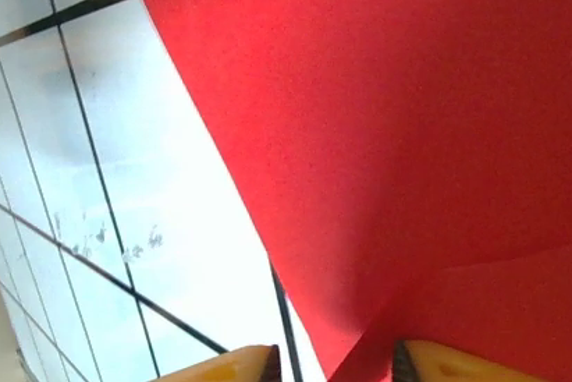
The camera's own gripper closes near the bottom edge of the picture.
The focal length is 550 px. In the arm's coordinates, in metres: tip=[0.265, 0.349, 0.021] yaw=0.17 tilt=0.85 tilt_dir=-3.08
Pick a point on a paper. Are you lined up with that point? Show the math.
Paper: at (468, 78)
Going straight down, the gripper lands at: (353, 361)
Gap right in the image ≈ 0.015 m
Gap up in the image ≈ 0.050 m
Image right, in the arm's axes = (cos(yaw), sin(yaw)) = (cos(0.17), sin(0.17)) = (0.986, 0.169)
Image up, in the arm's axes = (-sin(yaw), cos(yaw)) = (-0.169, 0.986)
Move = gap right * image right + gap up * image up = 0.015 * (0.986, 0.169) + 0.050 * (-0.169, 0.986) = (0.006, 0.052) m
Target = tip + move = (0.265, 0.349) + (0.006, 0.052) = (0.271, 0.401) m
Distance to move = sqrt(0.006^2 + 0.052^2) = 0.052 m
Lined up (within 0.02 m)? 0.052 >= 0.02, so no
